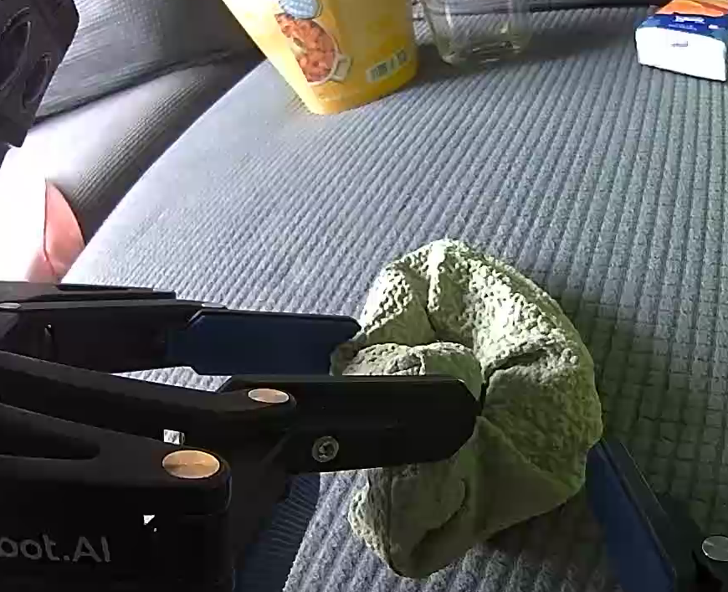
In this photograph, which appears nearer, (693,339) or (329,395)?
(329,395)

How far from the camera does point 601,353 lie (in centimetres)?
14.9

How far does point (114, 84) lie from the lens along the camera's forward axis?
1.863 ft

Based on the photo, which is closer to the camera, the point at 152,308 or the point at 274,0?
the point at 152,308

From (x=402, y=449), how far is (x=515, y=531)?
0.054 metres

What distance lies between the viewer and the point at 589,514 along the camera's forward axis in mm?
121

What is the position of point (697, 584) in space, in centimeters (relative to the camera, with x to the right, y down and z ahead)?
(5.2, 4.7, 6.1)

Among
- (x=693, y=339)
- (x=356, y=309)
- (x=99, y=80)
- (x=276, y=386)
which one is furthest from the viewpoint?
(x=99, y=80)

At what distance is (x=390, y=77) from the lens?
314 millimetres

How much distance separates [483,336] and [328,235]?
11.3 centimetres

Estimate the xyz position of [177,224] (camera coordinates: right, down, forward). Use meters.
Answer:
(-0.120, -0.045, 0.313)

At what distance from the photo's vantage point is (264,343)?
0.484ft

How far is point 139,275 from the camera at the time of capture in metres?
0.292

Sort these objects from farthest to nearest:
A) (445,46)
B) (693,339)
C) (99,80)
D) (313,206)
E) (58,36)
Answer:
(99,80) → (445,46) → (313,206) → (693,339) → (58,36)

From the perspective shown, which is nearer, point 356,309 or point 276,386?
point 276,386

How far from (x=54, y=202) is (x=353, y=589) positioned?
43.8cm

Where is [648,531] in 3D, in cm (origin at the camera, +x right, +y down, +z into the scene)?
(4.9, 4.2, 7.4)

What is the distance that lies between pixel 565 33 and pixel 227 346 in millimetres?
296

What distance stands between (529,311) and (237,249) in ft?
0.560

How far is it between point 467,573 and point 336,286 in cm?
12.7

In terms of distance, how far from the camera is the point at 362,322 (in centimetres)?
16.2

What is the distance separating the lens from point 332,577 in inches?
5.50

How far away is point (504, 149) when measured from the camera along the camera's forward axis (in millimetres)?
232
